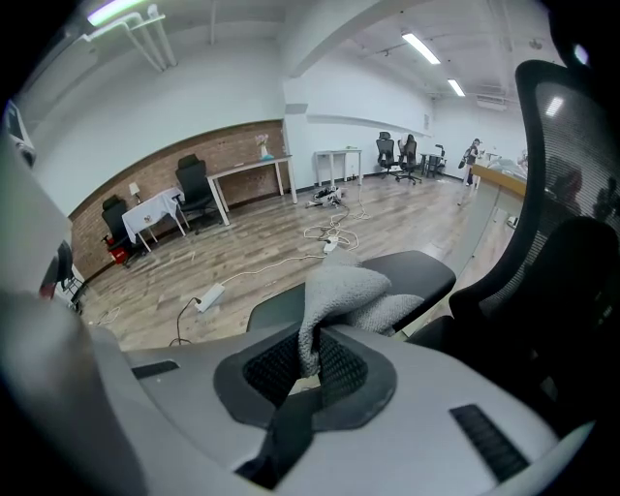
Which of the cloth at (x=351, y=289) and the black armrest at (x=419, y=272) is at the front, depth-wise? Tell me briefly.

The cloth is the nearer one.

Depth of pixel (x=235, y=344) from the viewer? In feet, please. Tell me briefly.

Roughly 0.2 feet from the viewpoint.

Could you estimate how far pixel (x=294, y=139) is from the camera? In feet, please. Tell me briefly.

Pixel (x=294, y=139) sits about 7.4 feet away.

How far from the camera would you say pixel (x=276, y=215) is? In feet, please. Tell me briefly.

The depth is 6.5 feet.

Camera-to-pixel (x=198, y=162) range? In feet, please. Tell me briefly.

Close to 5.8 feet.

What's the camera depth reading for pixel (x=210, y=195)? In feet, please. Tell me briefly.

Looks like 6.1 feet.

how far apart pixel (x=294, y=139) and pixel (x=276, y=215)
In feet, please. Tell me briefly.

I get 5.1 feet.

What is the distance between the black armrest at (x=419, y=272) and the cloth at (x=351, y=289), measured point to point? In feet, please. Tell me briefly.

Somewhere around 0.3 feet.

